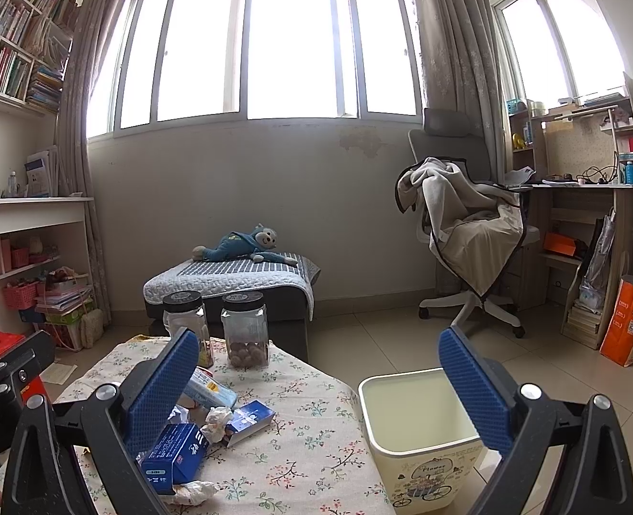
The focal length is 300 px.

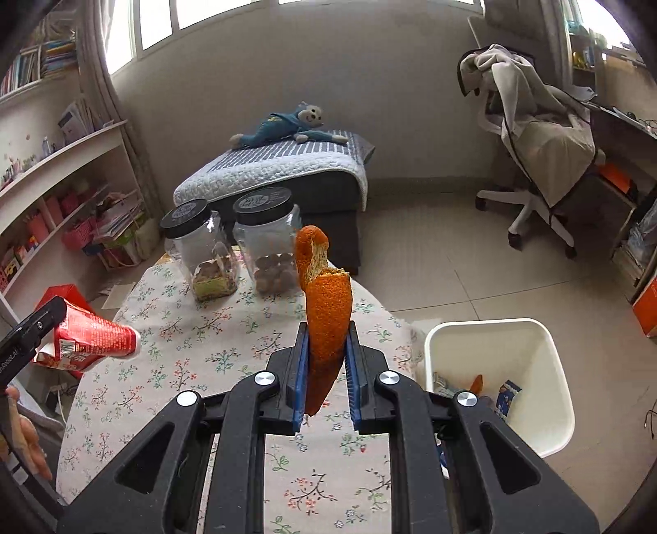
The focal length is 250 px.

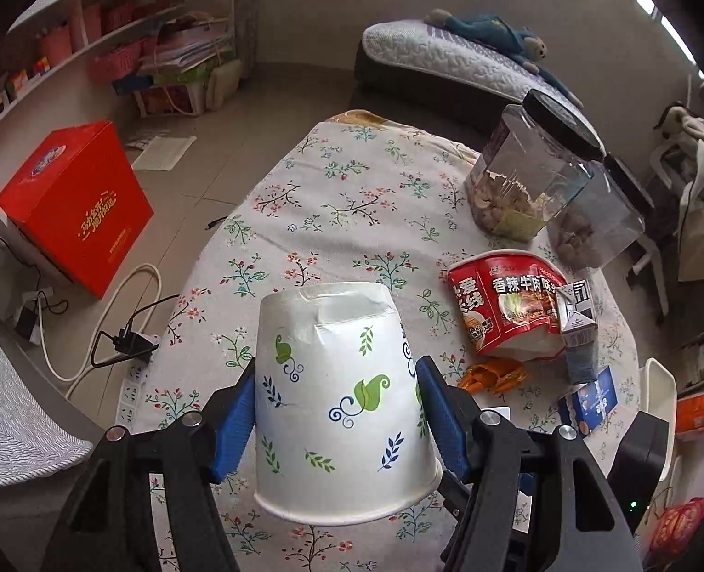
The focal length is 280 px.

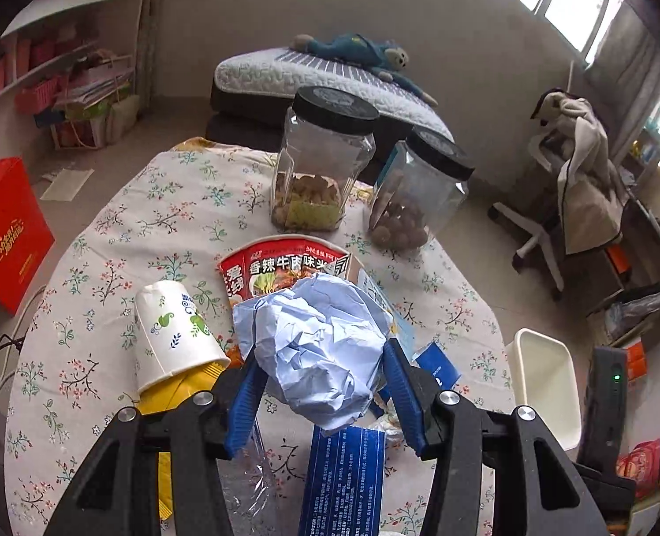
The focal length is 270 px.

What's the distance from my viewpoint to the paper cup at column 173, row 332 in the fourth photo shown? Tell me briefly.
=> Looks like 0.6 feet.
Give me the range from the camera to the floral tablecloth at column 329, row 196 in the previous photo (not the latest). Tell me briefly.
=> About 1.0 feet from the camera.
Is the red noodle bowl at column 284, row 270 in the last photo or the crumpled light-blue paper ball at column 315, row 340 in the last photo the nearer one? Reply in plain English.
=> The crumpled light-blue paper ball, by the look of it.
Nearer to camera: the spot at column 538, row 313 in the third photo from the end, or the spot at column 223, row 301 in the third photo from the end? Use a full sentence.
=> That's the spot at column 223, row 301 in the third photo from the end.
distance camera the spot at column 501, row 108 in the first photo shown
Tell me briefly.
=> Its depth is about 4.4 feet.
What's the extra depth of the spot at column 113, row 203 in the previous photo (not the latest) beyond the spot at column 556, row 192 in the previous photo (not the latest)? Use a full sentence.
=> The spot at column 113, row 203 in the previous photo (not the latest) sits 0.6 feet further back.
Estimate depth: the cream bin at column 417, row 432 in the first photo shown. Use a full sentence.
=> The cream bin at column 417, row 432 in the first photo shown sits about 1.9 feet away.
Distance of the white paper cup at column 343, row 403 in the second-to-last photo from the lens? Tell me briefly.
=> It's 0.3 feet away.
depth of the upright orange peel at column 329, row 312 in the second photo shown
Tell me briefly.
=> It's about 0.4 feet away.
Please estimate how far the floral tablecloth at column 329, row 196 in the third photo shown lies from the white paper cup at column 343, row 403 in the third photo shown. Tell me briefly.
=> Somewhere around 0.8 feet.
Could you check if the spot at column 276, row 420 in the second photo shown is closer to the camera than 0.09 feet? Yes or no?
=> No
